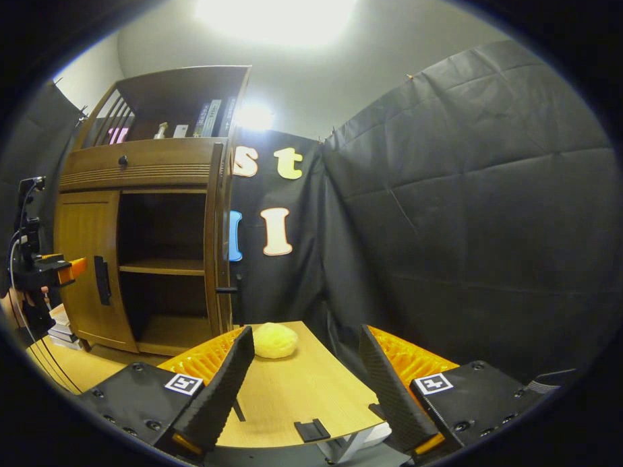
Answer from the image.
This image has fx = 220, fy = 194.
Query: Would you say the spot at pixel (x=319, y=131) sits under 300 centimeters away from the camera? Yes or no?
Result: Yes.
Query: Give a pixel on a yellow ball, and its distance along the optical axis in cm.
Result: (x=275, y=341), 62.9 centimeters
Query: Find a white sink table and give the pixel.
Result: Not in the image.
Query: Does the spot at pixel (x=353, y=357) appear closer to the camera than the light wooden table at (x=292, y=395) in this picture? Yes or no?
Result: No.
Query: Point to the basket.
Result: Not found.
